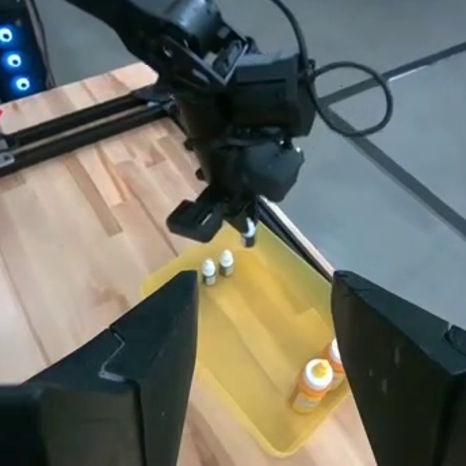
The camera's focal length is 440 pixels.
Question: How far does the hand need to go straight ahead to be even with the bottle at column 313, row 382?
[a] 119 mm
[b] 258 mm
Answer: [b] 258 mm

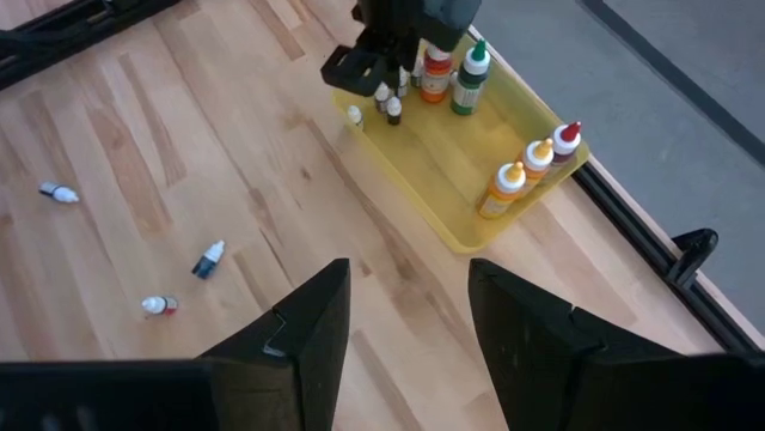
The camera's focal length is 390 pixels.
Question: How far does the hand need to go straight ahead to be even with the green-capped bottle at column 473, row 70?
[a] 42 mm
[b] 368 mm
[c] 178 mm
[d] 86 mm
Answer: [b] 368 mm

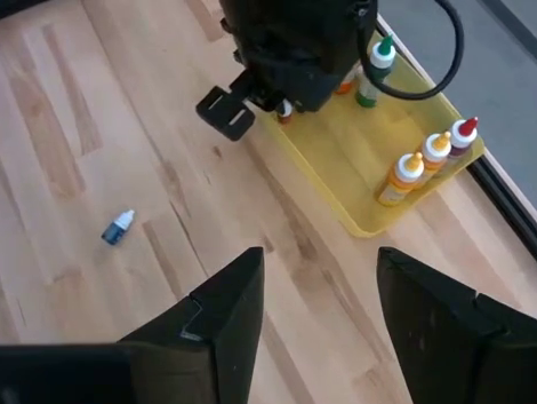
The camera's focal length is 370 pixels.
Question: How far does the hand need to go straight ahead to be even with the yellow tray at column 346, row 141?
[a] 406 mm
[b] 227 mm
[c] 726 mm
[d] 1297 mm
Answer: [a] 406 mm

